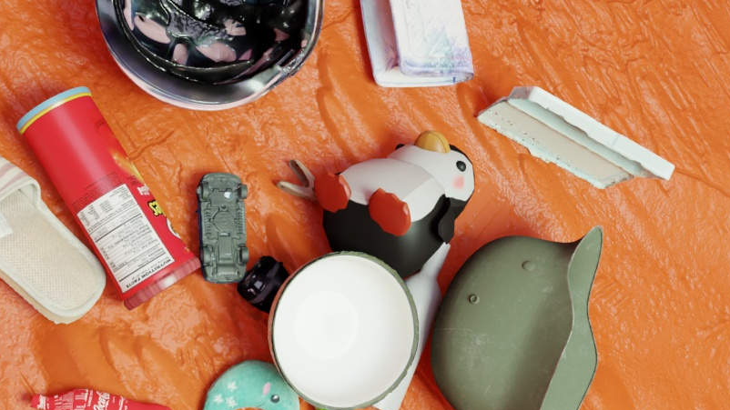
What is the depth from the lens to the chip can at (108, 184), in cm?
83.4
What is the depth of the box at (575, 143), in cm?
97.9
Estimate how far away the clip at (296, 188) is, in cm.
93.2
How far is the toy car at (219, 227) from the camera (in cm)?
88.2
